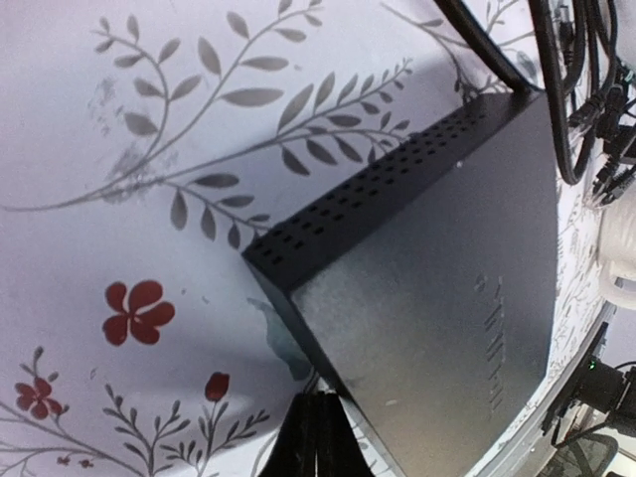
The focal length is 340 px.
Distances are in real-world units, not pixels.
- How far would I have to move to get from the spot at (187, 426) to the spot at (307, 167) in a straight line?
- approx. 2.9 inches
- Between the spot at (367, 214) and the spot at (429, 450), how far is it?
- approx. 3.5 inches
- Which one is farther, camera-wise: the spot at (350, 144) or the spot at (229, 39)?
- the spot at (350, 144)
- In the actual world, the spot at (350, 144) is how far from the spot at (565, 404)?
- approx. 18.9 inches
